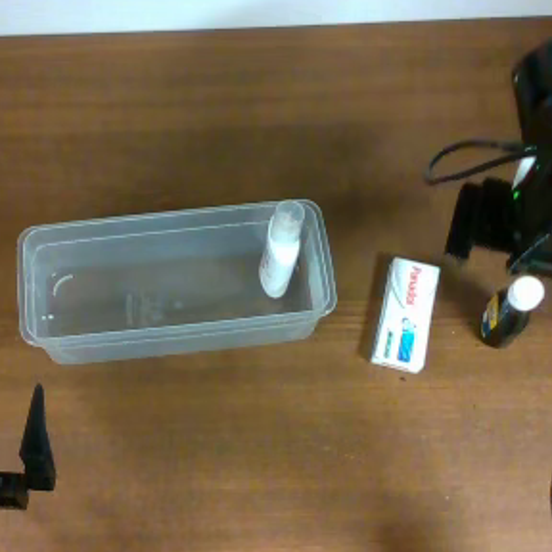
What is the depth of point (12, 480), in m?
0.692
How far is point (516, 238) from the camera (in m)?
0.725
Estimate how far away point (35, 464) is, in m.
0.712
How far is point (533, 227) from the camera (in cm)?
69.4
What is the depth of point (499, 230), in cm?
73.7
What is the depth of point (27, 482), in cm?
73.7
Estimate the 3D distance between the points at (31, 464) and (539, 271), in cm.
45.4
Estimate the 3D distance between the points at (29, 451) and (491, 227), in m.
0.425
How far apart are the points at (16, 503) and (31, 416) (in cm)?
7.1
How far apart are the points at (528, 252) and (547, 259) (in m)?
0.016
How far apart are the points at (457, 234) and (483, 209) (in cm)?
3.4
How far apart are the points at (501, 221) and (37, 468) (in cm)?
43.9
